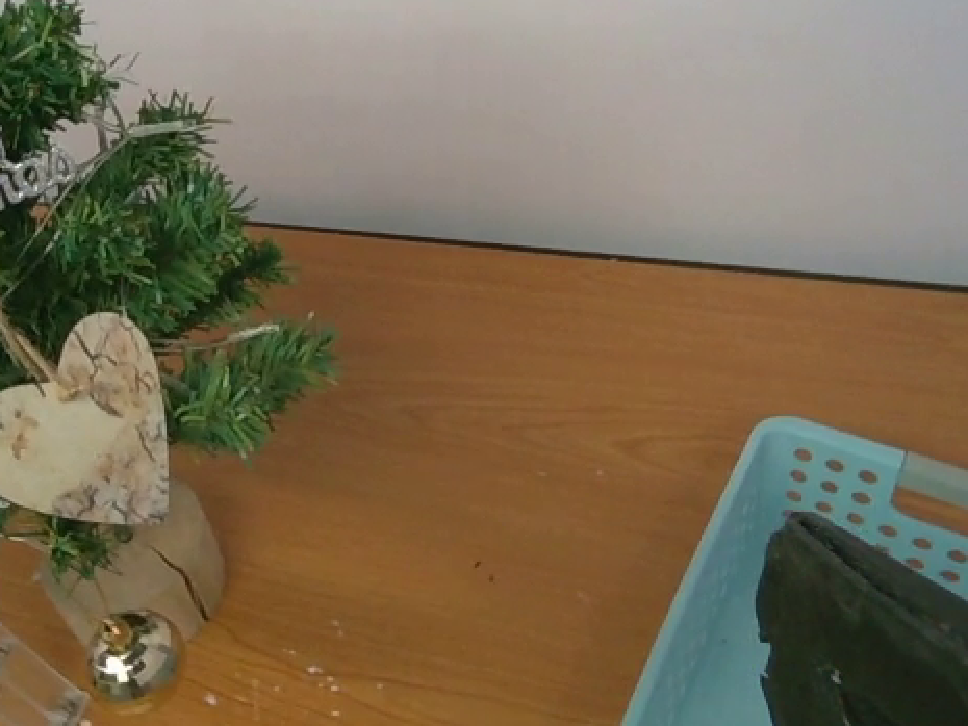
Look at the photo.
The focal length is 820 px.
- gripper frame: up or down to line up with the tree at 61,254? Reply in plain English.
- In the gripper frame, the vertical direction toward the tree at 61,254 is down.
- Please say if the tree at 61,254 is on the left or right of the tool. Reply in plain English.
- The lateral correction needed for the tree at 61,254 is to the left.
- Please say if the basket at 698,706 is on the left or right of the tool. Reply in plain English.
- The lateral correction needed for the basket at 698,706 is to the right.
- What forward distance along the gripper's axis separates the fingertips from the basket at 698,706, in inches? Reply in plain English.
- The gripper's remaining advance to be level with the basket at 698,706 is 7.0 inches.
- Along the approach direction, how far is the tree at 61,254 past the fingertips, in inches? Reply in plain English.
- Along the tool axis, the tree at 61,254 sits beyond the tool tip by 7.9 inches.
